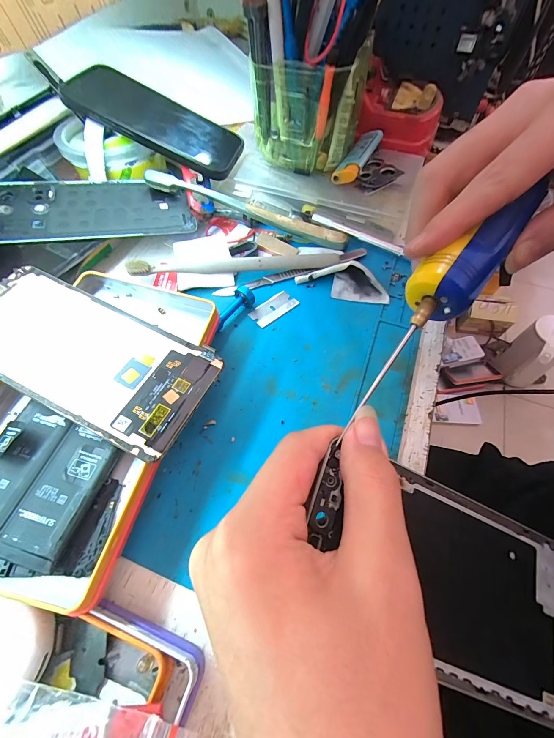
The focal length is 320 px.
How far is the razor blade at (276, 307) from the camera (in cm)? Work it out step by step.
Edge pixels: (256, 324), (295, 298)
Physical span parallel to the image plane ≈ 3.7 cm
Span in pixels = √((295 - 256)² + (324 - 298)²) = 47 px
Distance from the camera = focal length · physical span / span in pixels = 320 · 3.7 / 47 = 25.2 cm
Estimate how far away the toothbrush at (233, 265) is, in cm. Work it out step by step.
Edge pixels: (125, 269), (341, 260)
Physical span parallel to the image plane ≈ 17.6 cm
Span in pixels = √((341 - 125)² + (269 - 260)²) = 216 px
Distance from the camera = focal length · physical span / span in pixels = 320 · 17.6 / 216 = 26.1 cm
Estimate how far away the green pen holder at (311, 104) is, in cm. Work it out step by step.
Edge pixels: (371, 35), (266, 161)
Physical span parallel to the image plane ≈ 14.7 cm
Span in pixels = √((371 - 266)² + (161 - 35)²) = 164 px
Distance from the camera = focal length · physical span / span in pixels = 320 · 14.7 / 164 = 28.7 cm
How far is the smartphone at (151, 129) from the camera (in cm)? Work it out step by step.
Edge pixels: (67, 80), (237, 161)
Physical span parallel to the image plane ≈ 17.0 cm
Span in pixels = √((237 - 67)² + (161 - 80)²) = 188 px
Distance from the camera = focal length · physical span / span in pixels = 320 · 17.0 / 188 = 28.9 cm
